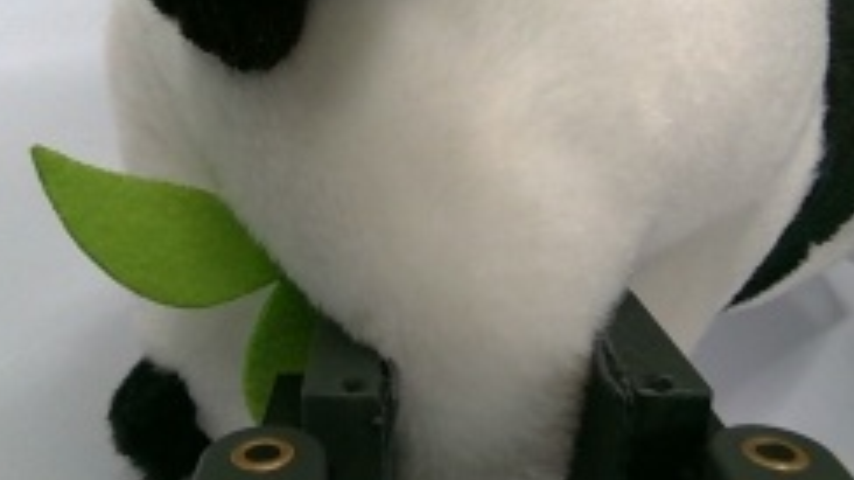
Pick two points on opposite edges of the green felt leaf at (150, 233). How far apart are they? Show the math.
Physical span ≈ 1.4 cm
Edges: (135, 289), (164, 184)
Apparent span = √((164 - 135)² + (289 - 184)²) = 109 px
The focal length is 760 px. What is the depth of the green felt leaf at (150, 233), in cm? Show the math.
Depth = focal length · physical span / apparent span = 760 · 1.4 / 109 = 9.8 cm
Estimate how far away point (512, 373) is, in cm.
8.7
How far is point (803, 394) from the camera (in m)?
0.245
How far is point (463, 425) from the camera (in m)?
0.091
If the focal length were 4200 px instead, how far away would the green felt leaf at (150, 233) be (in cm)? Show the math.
Depth = focal length · physical span / apparent span = 4200 · 1.4 / 109 = 53.9 cm
